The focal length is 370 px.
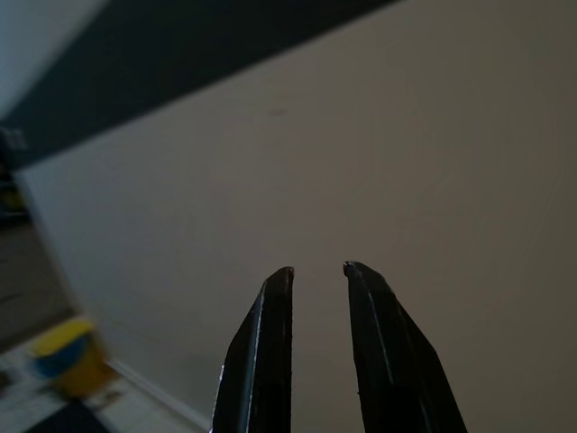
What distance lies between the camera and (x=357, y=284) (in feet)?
0.307

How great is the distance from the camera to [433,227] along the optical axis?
1.280 feet

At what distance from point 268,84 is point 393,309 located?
40.5 centimetres

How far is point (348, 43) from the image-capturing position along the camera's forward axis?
36.6 centimetres

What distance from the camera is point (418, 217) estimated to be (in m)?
0.396

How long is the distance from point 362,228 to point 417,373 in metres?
0.381

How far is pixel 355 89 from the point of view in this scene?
381mm

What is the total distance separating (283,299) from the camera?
86mm

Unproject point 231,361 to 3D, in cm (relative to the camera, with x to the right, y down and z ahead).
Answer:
(-1.2, 3.1, 7.7)

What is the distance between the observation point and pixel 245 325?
83 millimetres

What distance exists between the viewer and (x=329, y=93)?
0.400 meters

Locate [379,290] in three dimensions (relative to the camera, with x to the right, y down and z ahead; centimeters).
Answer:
(2.2, 1.9, 8.8)

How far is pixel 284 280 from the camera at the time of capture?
0.095 m

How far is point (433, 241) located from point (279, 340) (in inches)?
14.14

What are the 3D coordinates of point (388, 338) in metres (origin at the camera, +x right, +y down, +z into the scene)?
(0.021, 0.026, 0.075)
